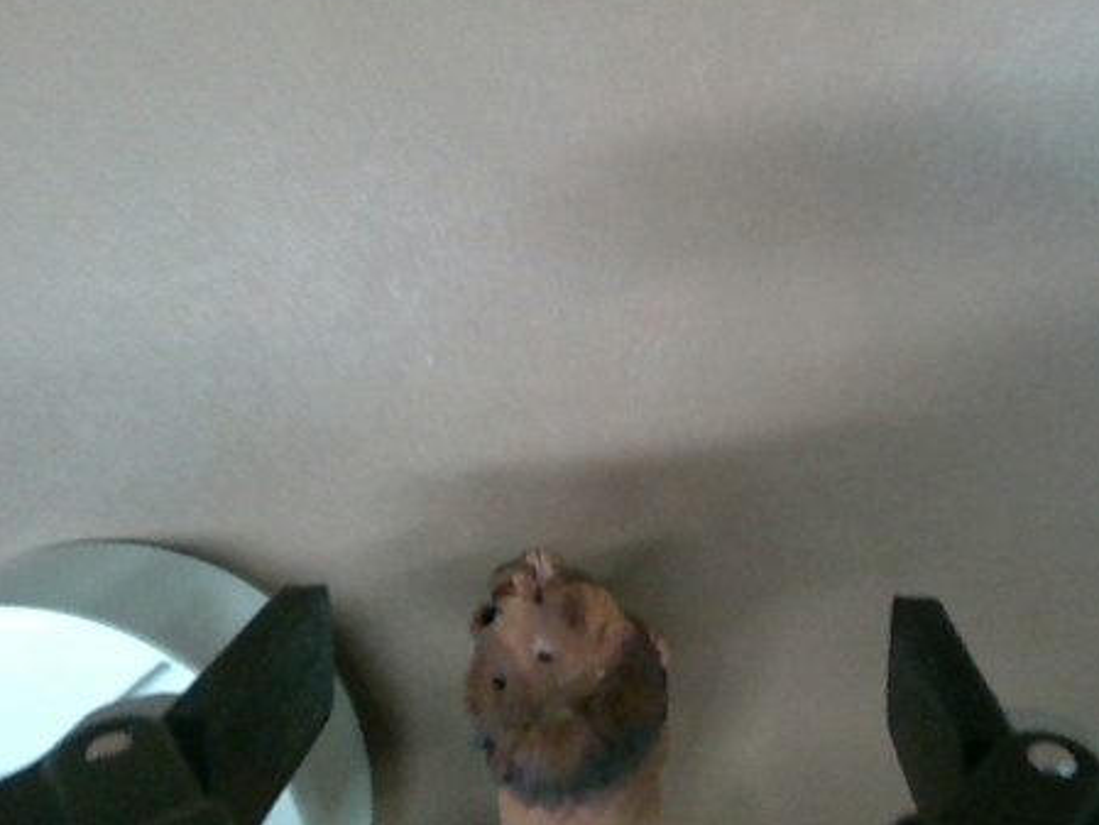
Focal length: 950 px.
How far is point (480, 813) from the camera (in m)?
0.22
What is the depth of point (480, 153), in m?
0.21
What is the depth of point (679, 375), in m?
0.21
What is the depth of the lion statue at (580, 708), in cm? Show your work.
Real span ≈ 3.4 cm
Opposite edges: (466, 708), (669, 708)
Span in pixels = 669 - 466 = 203 px
Distance = focal length × real span / span in pixels = 950 × 3.4 / 203 = 15.9 cm
